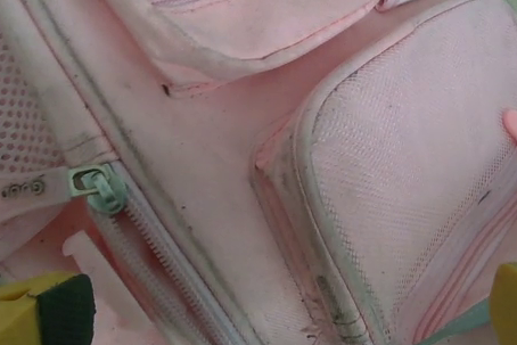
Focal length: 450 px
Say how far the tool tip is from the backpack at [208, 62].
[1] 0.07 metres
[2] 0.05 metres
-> [1]
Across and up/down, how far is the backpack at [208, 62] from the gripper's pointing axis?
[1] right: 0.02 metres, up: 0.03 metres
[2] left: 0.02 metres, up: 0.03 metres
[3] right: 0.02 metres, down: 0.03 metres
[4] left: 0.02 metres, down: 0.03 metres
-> [2]
